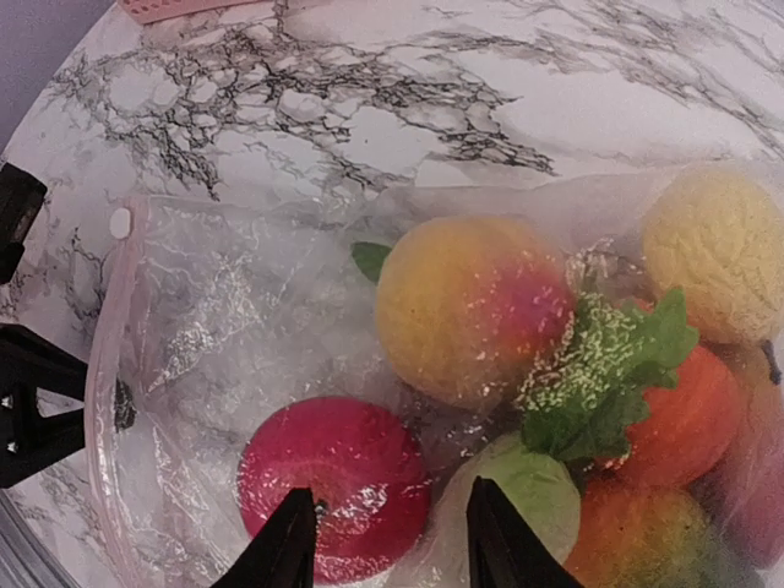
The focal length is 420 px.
Is the yellow fruit at pixel (714,229) more or less of a hazard to an arm working on the right side of the view than to one on the left? more
Told to pick the object farther right in the photo, which should the robot choose: the yellow fruit at pixel (714,229) or the orange-yellow fruit at pixel (474,300)? the yellow fruit
